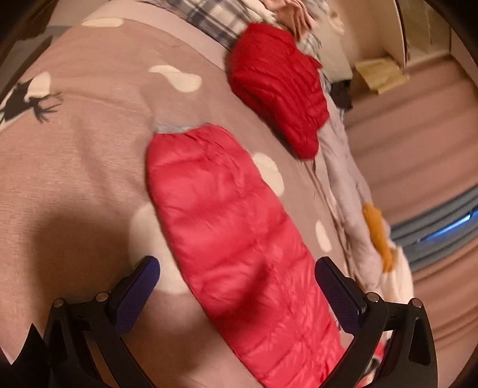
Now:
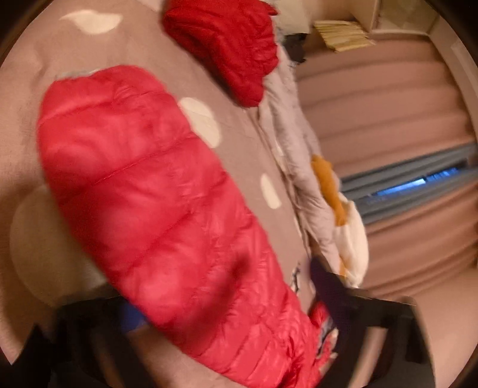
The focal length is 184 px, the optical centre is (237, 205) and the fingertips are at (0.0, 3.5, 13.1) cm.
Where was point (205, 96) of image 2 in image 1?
[270, 150]
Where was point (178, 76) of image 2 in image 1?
[248, 131]
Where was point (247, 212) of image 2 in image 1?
[303, 246]
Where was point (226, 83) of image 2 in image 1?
[287, 139]
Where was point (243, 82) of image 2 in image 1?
[301, 138]
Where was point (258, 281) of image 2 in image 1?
[306, 304]
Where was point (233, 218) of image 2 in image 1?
[291, 250]
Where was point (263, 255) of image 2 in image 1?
[313, 283]
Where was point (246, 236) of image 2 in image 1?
[300, 266]
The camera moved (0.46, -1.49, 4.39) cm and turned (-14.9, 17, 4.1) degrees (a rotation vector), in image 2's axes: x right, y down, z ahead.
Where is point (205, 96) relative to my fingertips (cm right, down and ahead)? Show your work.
Match in image 1: (270, 150)
Lens distortion: too large to triangulate
Estimated depth ≈ 20.1 cm
Right of the camera ≈ -4.1 cm
Down from the camera ≈ -13.7 cm
From the fingertips = (right, down, depth) − fingertips = (-4.1, -13.7, 20.1) − (0.0, 3.5, 13.1) = (-4.1, -17.2, 7.0) cm
Would closing now pinch that exact spot? no
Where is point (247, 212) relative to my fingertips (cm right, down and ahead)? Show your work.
Match in image 1: (303, 246)
Lens distortion: too large to triangulate
Estimated depth ≈ 15.7 cm
Right of the camera = (x − centre x) × depth / focal length = (247 − 237) × 15.7 / 184 = 0.9 cm
Down from the camera = (y − centre y) × depth / focal length = (212 − 205) × 15.7 / 184 = 0.6 cm
From the fingertips = (right, down, depth) − fingertips = (0.9, 0.6, 15.7) − (0.0, 3.5, 13.1) = (0.9, -2.9, 2.6) cm
Would closing now pinch that exact spot? no
